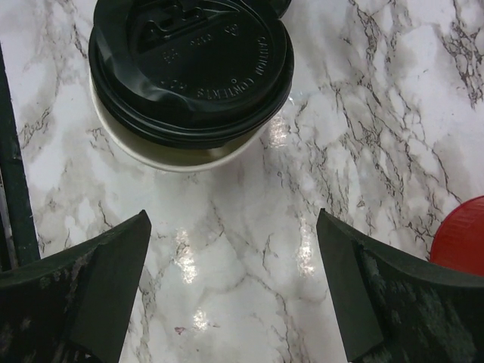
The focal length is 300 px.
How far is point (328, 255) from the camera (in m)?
0.13
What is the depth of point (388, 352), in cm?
7.9
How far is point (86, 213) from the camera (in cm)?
25.1
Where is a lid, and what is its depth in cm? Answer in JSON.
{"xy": [192, 73], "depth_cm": 11.5}
